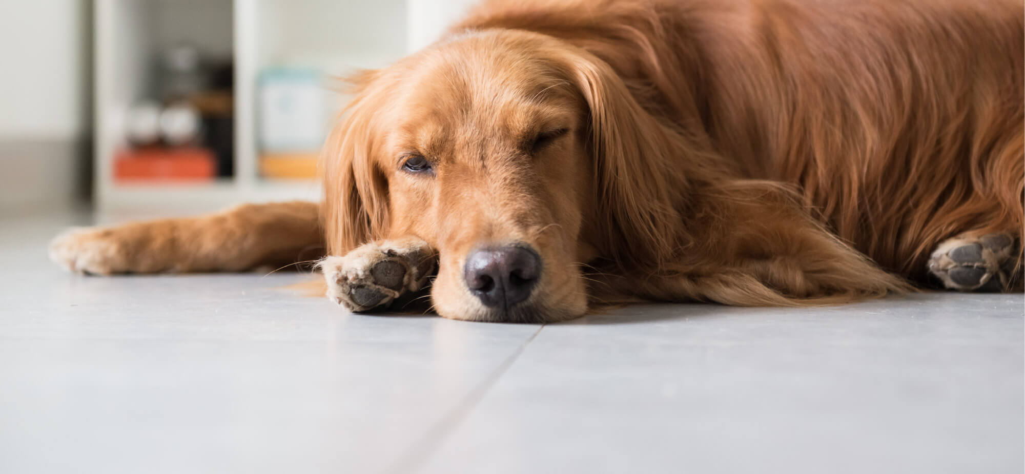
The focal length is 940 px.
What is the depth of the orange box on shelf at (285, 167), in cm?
515.2
